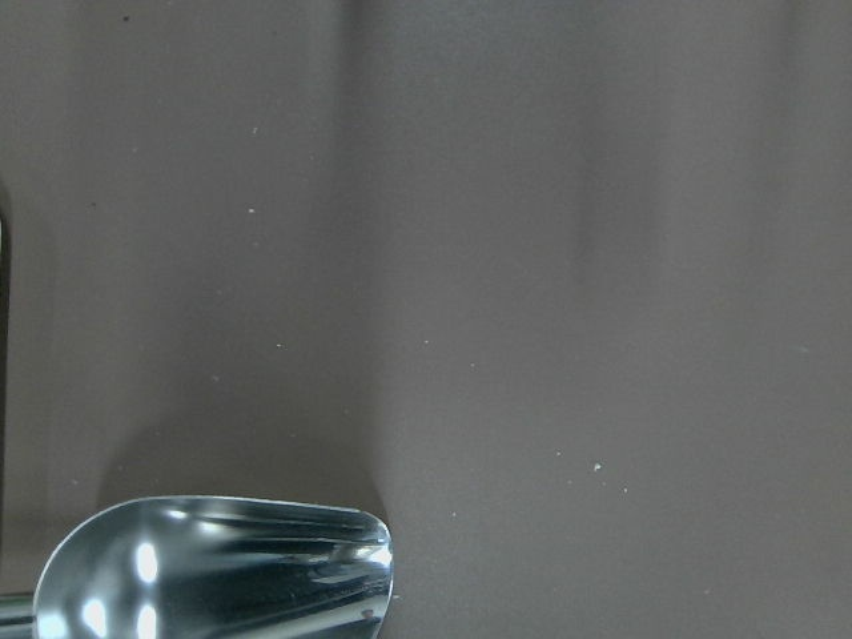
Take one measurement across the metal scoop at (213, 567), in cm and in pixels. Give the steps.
Physical span ≈ 14.6 cm
Endpoints: (44, 567), (393, 567)
Apparent span = 393 - 44 = 349 px
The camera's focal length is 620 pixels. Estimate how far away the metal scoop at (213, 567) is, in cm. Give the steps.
Depth = focal length · physical span / apparent span = 620 · 14.6 / 349 = 25.9 cm
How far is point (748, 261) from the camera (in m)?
0.285
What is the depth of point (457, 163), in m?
0.286
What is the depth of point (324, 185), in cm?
28.8
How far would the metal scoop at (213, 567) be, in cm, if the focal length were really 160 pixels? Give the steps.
Depth = focal length · physical span / apparent span = 160 · 14.6 / 349 = 6.7 cm
